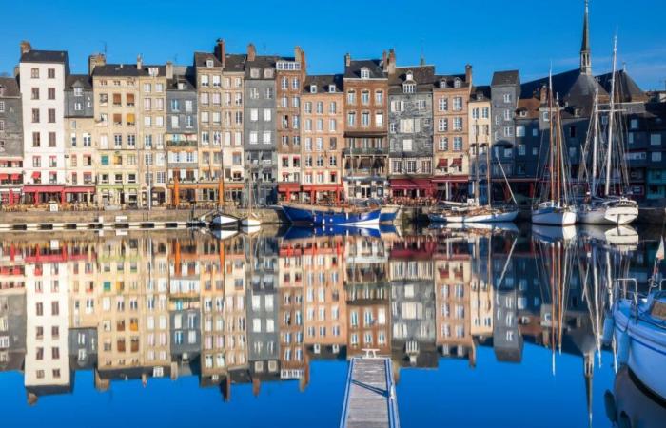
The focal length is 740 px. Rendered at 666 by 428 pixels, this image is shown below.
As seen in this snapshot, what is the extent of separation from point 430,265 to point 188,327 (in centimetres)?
1521

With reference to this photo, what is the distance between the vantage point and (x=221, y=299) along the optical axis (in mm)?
25266

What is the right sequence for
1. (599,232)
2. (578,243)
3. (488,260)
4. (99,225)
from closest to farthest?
(488,260)
(578,243)
(599,232)
(99,225)

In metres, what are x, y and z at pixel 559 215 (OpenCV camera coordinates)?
(17.18, 0.11, 56.31)

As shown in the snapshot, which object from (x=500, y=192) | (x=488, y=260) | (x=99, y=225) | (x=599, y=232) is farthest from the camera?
(x=500, y=192)

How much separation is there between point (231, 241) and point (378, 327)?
30396 mm

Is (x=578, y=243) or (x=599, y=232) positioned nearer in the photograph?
(x=578, y=243)

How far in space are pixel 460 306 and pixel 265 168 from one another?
176 feet

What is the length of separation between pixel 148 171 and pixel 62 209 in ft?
29.5

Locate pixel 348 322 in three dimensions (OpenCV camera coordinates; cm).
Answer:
(43, 301, 2058)

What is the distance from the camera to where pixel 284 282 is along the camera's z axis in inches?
1127

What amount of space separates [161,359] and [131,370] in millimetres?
1059

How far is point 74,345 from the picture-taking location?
740 inches

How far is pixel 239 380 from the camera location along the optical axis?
599 inches

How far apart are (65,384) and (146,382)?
1.65m

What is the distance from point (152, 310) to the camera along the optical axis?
2341 centimetres

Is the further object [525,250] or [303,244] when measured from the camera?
[303,244]

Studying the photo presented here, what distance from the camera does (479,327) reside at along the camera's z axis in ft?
64.8

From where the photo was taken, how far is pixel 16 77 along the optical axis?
74.6m

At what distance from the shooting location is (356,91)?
2992 inches

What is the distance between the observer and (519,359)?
1636cm

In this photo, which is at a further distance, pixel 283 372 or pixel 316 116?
pixel 316 116

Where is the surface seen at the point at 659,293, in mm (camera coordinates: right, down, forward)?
(5646, 1372, 12852)
